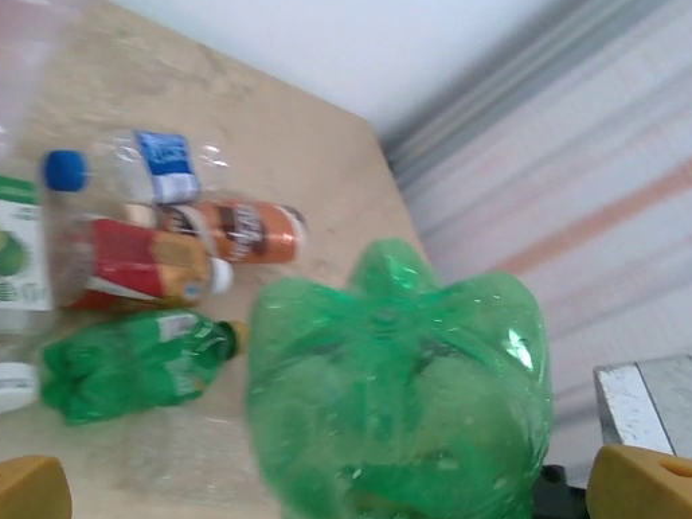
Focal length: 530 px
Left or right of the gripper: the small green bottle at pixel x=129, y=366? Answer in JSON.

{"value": "left"}

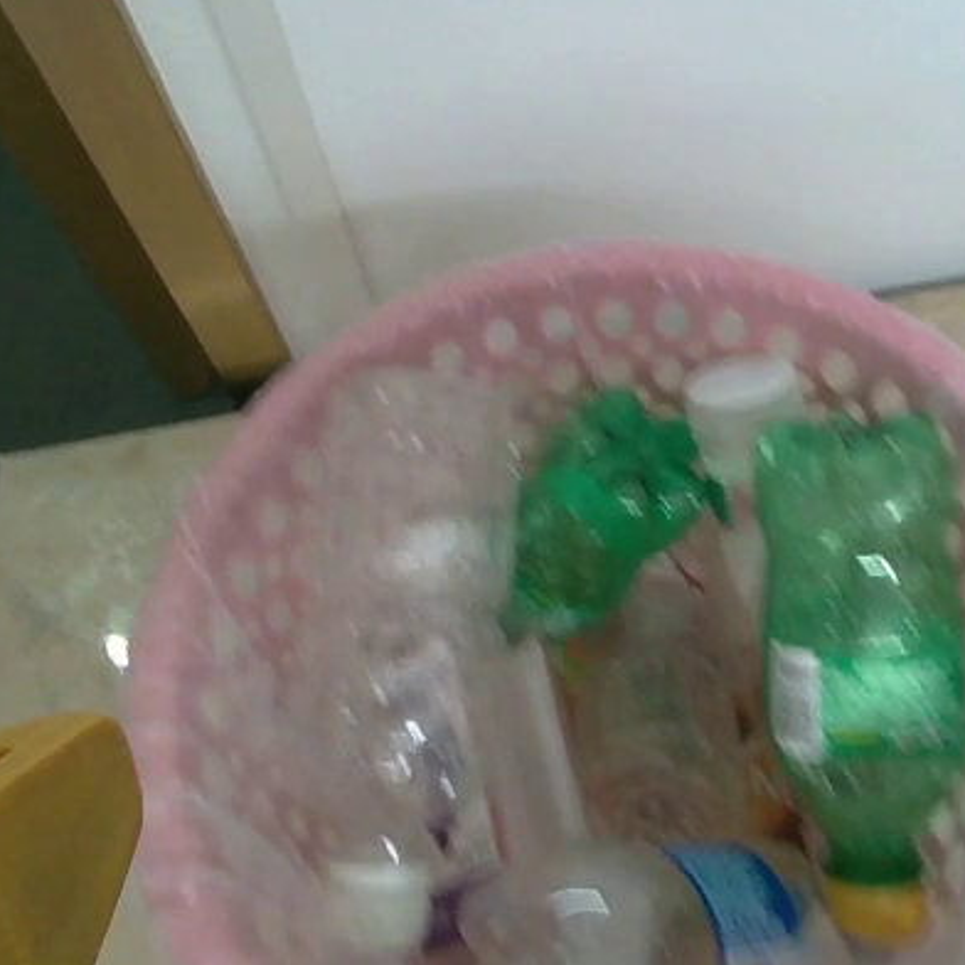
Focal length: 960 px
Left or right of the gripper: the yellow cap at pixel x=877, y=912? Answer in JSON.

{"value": "right"}

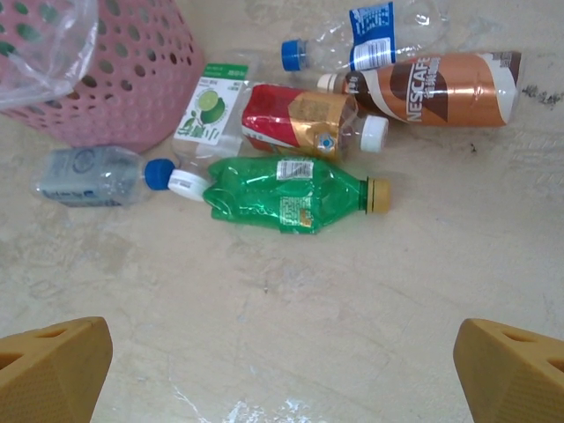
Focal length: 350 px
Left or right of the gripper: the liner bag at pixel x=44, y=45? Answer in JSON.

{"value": "left"}

